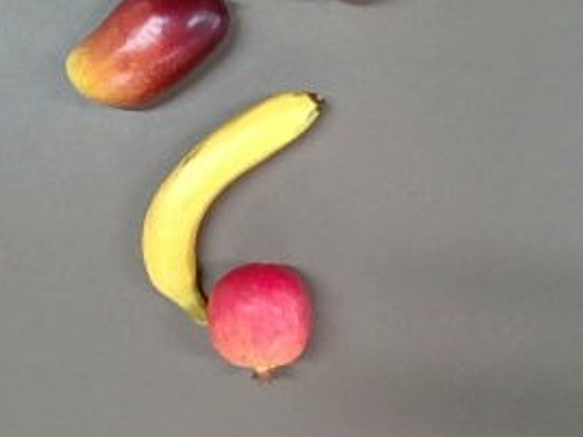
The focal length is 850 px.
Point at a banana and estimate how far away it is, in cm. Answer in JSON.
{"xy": [266, 129], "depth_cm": 60.1}
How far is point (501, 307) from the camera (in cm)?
64.8
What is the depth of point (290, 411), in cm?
67.1
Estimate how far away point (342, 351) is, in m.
0.661
